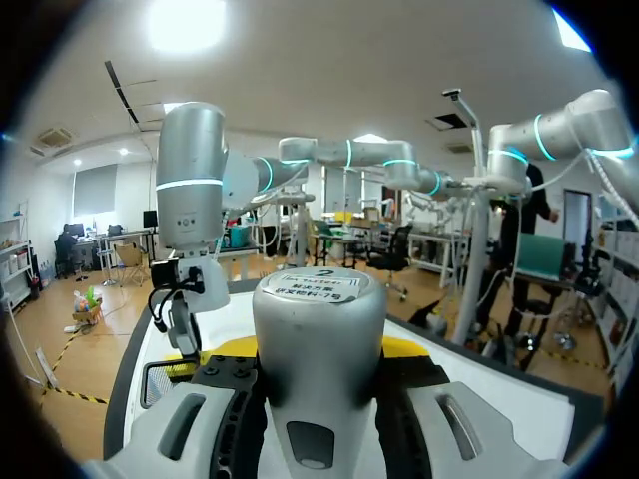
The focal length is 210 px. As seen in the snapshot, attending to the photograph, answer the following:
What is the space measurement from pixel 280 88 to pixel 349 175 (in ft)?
10.866

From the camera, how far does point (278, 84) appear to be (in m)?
2.014

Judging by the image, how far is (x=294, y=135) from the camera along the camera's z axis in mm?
3827

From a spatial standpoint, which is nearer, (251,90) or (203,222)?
(203,222)

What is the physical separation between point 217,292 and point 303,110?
10.970 ft

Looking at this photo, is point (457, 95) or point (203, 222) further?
point (457, 95)

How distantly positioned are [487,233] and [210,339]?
45.39 inches

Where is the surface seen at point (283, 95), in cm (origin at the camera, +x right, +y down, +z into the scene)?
(-56.9, -207.9, 230.6)

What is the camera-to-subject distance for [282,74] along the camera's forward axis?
1.800 m

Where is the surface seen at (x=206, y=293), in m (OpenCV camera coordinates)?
(-0.155, 0.061, 0.241)

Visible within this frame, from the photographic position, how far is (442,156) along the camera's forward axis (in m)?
4.167

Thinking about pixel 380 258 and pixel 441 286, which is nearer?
pixel 380 258

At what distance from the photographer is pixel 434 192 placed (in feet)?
2.710

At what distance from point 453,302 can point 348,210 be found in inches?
144.12

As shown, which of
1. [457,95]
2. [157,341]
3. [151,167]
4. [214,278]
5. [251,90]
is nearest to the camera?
[214,278]

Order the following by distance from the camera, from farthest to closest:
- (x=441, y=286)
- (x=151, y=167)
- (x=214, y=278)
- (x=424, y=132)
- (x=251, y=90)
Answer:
(x=151, y=167) → (x=424, y=132) → (x=441, y=286) → (x=251, y=90) → (x=214, y=278)

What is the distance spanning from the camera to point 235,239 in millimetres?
1557

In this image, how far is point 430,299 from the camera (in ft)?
7.747

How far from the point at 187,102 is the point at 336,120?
7.981ft

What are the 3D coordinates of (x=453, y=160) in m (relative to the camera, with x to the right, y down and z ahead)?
(2.997, -2.026, 3.950)

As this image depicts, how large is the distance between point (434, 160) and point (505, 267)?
453.3cm

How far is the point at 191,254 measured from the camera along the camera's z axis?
232 mm

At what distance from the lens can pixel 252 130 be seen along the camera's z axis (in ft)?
11.249
